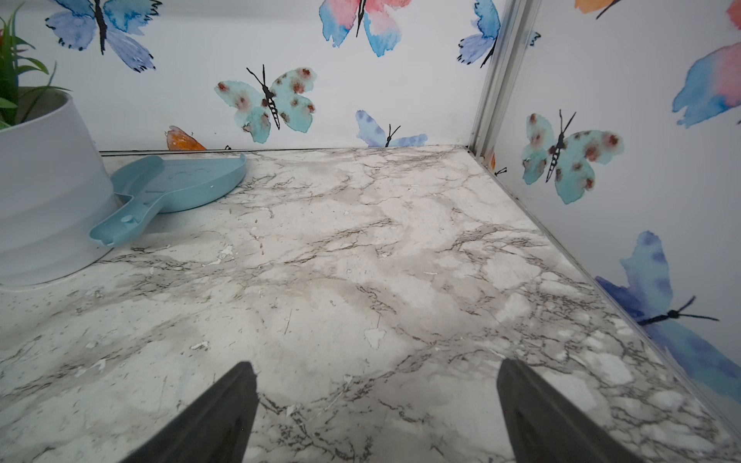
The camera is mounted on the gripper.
> Say whether the blue dustpan is less than 10 inches from the pincer tips.
Nope.
